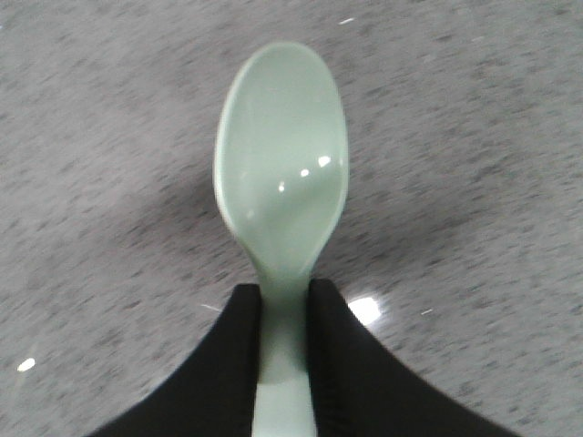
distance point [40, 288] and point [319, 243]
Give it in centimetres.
about 16.3 centimetres
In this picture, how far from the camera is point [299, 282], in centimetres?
about 11.9 centimetres
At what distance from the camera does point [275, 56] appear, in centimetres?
about 12.8 centimetres
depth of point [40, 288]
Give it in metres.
about 0.220 metres
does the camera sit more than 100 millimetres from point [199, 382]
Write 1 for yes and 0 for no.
0
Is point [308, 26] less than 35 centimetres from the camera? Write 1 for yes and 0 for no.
1
